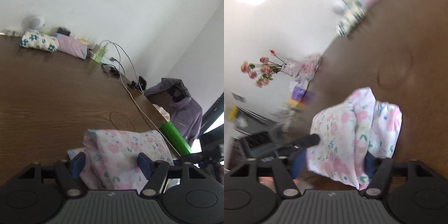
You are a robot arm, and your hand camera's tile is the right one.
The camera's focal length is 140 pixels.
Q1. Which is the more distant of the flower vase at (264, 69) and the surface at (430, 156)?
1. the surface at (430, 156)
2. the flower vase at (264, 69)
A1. 2. the flower vase at (264, 69)

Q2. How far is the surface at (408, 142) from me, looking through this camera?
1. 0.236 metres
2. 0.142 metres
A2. 2. 0.142 metres

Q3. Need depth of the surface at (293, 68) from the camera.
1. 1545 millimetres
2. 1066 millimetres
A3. 2. 1066 millimetres

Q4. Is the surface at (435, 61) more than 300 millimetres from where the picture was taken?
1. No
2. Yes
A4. 1. No

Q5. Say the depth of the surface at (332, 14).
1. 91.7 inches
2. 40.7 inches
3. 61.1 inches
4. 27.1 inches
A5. 4. 27.1 inches

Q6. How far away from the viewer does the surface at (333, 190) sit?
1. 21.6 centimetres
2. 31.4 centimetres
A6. 1. 21.6 centimetres

